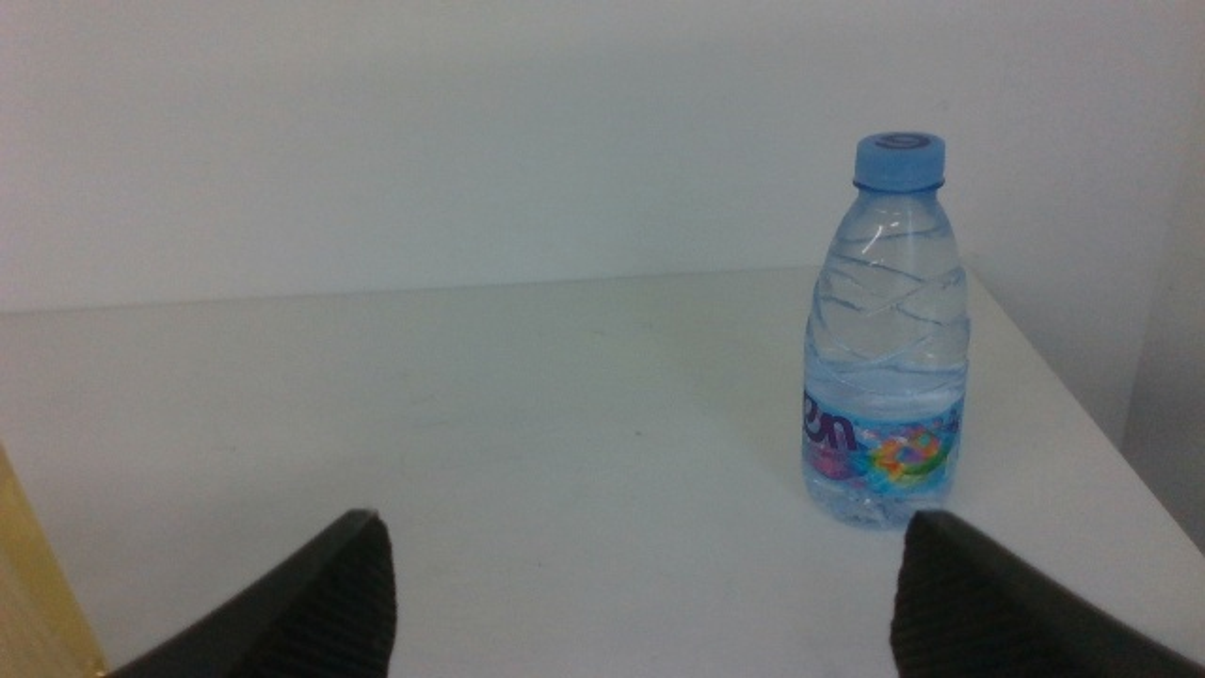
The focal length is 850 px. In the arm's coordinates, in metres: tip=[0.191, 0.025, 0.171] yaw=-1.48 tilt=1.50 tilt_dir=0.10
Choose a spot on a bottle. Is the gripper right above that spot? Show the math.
Bottle: at (889, 326)
Spot straight below the gripper: below the picture
Offset right in the picture ≈ 0.101 m
Offset up in the picture ≈ 0.214 m
Picture right, in the arm's axes = (cos(yaw), sin(yaw)) = (cos(-1.48), sin(-1.48)) = (0.091, -0.996)
Picture up, in the arm's axes = (-sin(yaw), cos(yaw)) = (0.996, 0.091)
Move = offset right * picture right + offset up * picture up = 0.101 * (0.091, -0.996) + 0.214 * (0.996, 0.091) = (0.222, -0.081) m
Target = tip + move = (0.191, 0.025) + (0.222, -0.081) = (0.413, -0.056) m
Length of the move = sqrt(0.222^2 + (-0.081)^2) = 0.236 m
Lined up (within 0.02 m)? 0.236 >= 0.02, so no
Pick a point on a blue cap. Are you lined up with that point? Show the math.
Blue cap: at (900, 157)
Spot straight below the gripper: below the picture
Offset right in the picture ≈ 0.102 m
Offset up in the picture ≈ 0.218 m
Picture right, in the arm's axes = (cos(yaw), sin(yaw)) = (cos(-1.48), sin(-1.48)) = (0.091, -0.996)
Picture up, in the arm's axes = (-sin(yaw), cos(yaw)) = (0.996, 0.091)
Move = offset right * picture right + offset up * picture up = 0.102 * (0.091, -0.996) + 0.218 * (0.996, 0.091) = (0.226, -0.082) m
Target = tip + move = (0.191, 0.025) + (0.226, -0.082) = (0.417, -0.057) m
Length of the move = sqrt(0.226^2 + (-0.082)^2) = 0.240 m
Lined up (within 0.02 m)? 0.240 >= 0.02, so no
